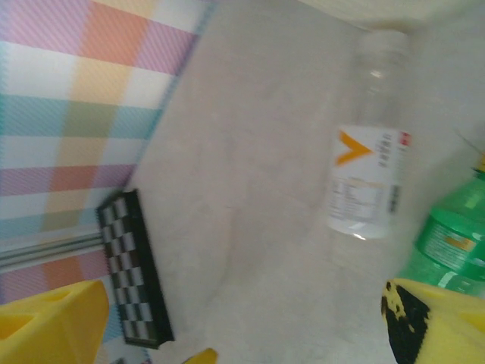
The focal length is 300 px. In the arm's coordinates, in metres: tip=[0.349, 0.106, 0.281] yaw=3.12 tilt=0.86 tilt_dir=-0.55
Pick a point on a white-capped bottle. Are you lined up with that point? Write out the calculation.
White-capped bottle: pixel (369, 147)
Where the gripper would land, going straight down: (427, 211)
Error right in the picture ≈ -0.041 m
Error up in the picture ≈ 0.054 m
Picture right, in the arm's axes = (cos(yaw), sin(yaw)) = (cos(3.12), sin(3.12)) = (-1.000, 0.022)
Picture up, in the arm's axes = (-sin(yaw), cos(yaw)) = (-0.022, -1.000)
Move = error right × picture right + error up × picture up = -0.041 × (-1.000, 0.022) + 0.054 × (-0.022, -1.000) = (0.040, -0.055) m
Target = tip + move = (0.349, 0.106) + (0.040, -0.055) = (0.389, 0.051) m
Length of the move = √(0.040² + (-0.055)²) = 0.068 m
Lined up (within 0.02 m)? 0.068 ≥ 0.02, so no
